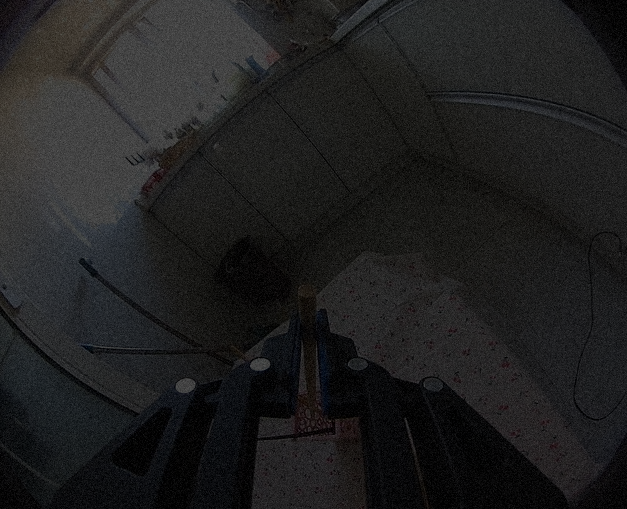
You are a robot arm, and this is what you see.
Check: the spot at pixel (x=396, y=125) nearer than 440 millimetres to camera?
no
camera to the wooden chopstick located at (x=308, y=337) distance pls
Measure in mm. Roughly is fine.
The camera is 113 millimetres from the wooden chopstick located at (x=308, y=337).
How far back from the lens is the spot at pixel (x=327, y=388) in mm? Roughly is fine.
I'd say 70 millimetres.
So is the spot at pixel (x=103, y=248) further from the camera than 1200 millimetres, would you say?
no
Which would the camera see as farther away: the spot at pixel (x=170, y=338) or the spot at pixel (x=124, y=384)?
The spot at pixel (x=170, y=338) is deeper.
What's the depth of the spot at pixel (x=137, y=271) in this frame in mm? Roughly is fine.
About 759 millimetres.
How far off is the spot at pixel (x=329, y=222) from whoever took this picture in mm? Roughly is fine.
It's 1262 millimetres away.
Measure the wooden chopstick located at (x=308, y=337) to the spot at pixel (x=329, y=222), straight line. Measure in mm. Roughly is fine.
Roughly 1176 millimetres.
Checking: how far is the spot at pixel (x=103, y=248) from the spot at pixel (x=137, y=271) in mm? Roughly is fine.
It comes to 172 millimetres.
